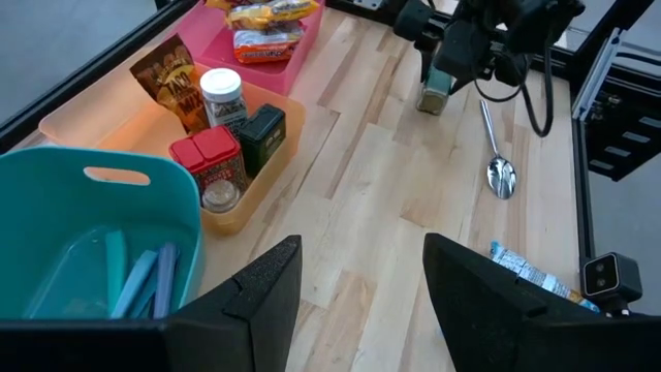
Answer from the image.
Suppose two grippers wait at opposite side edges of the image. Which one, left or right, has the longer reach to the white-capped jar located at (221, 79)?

Right

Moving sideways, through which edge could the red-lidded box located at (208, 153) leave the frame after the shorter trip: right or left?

Left

